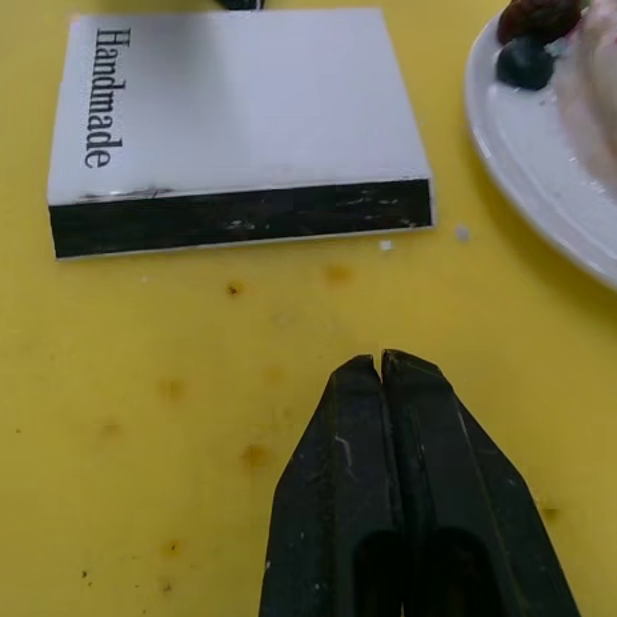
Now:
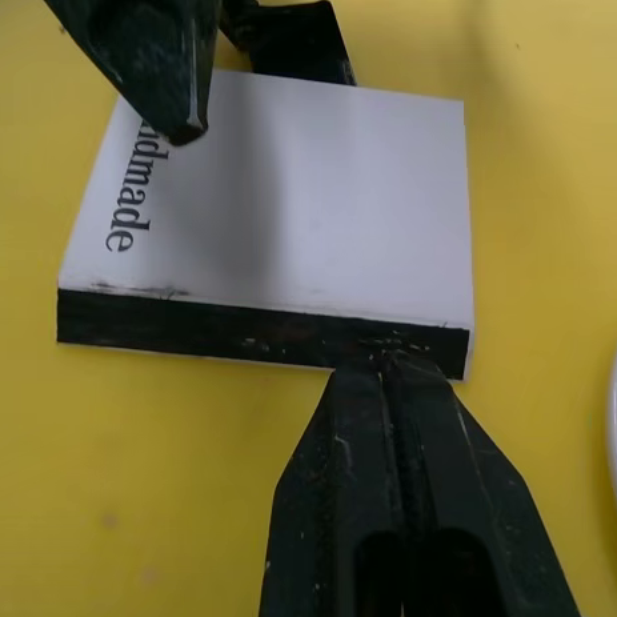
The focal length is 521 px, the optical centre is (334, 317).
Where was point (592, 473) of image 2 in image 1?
[462, 142]
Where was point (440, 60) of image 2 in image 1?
out of view
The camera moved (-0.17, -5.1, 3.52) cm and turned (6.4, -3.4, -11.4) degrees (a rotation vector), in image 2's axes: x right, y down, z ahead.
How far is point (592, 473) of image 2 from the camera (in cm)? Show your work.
Same point in image 1: (462, 142)
Lens distortion: small
Without the rotation = (462, 142) rotated by (-6.4, 3.4, 11.4) degrees = (517, 233)
Parallax in y = 233 - 473 = -240 px
Pixels from centre = 233 - 317 = -84 px
Depth = (focal length × move down - pixels from centre × move ahead) / parallax = (521 × (-5.1) - (-84) × 3.52) / (-240) = (-2657.1 - (-295.68)) / (-240) = -2361.42 / (-240) = 9.8 cm
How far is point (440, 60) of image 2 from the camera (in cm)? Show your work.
Same point in image 1: out of view, so can't triangulate
Depth ≈ 16.9 cm
